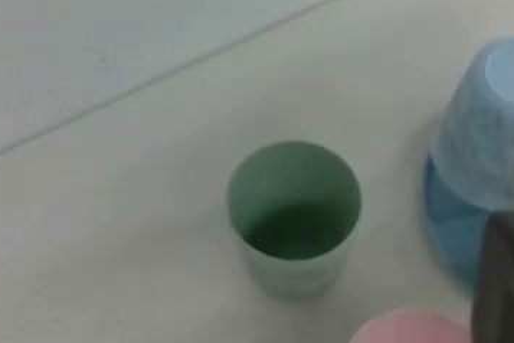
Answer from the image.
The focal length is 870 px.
Prompt: How wide do my fingers need to spread to hold the cup at 292,190? Answer in a sentence.
Response: The span of the cup at 292,190 from edge to edge is 3.0 in.

